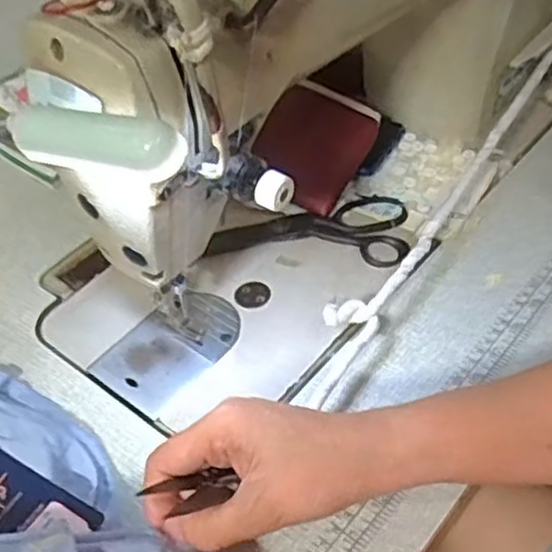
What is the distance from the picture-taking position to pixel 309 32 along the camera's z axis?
0.367m

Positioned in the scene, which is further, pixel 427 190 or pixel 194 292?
pixel 427 190

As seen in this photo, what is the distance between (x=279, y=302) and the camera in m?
0.488

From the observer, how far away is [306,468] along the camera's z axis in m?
0.315

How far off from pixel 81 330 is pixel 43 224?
0.098 metres

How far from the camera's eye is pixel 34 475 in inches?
15.09

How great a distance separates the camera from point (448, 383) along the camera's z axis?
0.429 meters

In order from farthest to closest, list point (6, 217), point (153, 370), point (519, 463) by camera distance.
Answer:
point (6, 217) → point (153, 370) → point (519, 463)

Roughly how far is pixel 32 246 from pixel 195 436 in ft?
0.862

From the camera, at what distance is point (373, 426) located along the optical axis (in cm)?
33.5

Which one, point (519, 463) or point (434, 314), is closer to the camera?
point (519, 463)

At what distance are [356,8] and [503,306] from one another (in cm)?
21.1

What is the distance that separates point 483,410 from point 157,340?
218 millimetres

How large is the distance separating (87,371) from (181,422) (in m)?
0.076

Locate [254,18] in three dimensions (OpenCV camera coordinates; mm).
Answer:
(-9, -115, 327)

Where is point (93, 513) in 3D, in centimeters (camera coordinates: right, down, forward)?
(-9.4, 12.2, 36.1)

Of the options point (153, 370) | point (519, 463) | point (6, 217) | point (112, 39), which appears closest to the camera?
point (112, 39)

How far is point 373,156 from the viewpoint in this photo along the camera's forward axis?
574 mm

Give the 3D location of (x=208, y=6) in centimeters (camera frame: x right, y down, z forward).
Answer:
(-3.1, -12.1, 33.0)

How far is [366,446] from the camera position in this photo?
324 millimetres

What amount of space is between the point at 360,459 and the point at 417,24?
0.348 metres

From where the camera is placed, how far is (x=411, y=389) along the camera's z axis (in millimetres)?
429
